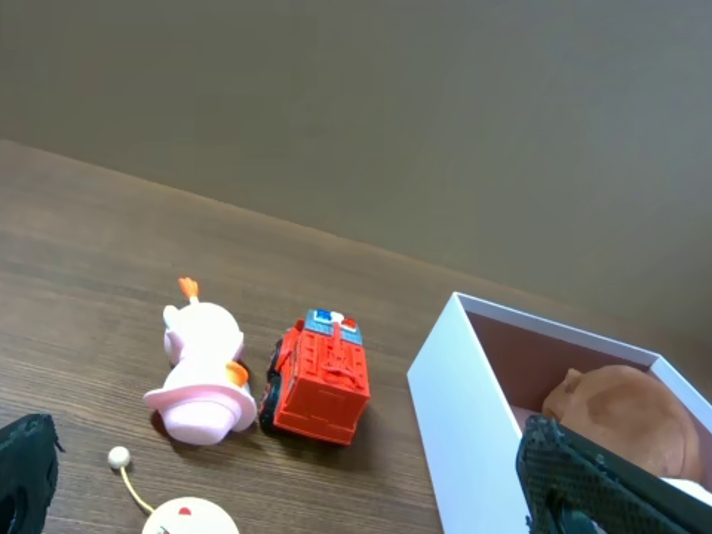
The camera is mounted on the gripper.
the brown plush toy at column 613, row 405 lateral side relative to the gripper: right
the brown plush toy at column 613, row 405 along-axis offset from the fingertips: 19.9 centimeters
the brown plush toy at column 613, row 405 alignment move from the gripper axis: 23.6 centimeters to the right / 17.2 centimeters down
